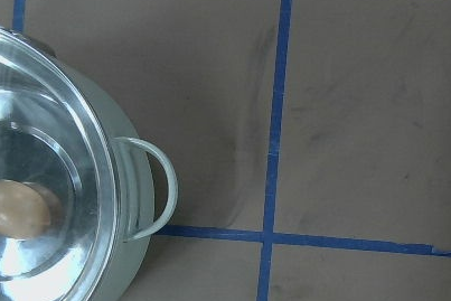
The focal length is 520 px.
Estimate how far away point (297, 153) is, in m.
0.478
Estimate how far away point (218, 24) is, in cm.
47.2
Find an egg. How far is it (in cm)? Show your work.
Location: (8, 205)
Endpoints: (13, 181), (13, 237)
Apparent size = 237 − 181 = 56 px
Physical size ≈ 4.4 cm
Depth = focal length × physical size / apparent size = 520 × 4.4 / 56 = 40.9 cm
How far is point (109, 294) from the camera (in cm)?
40.4
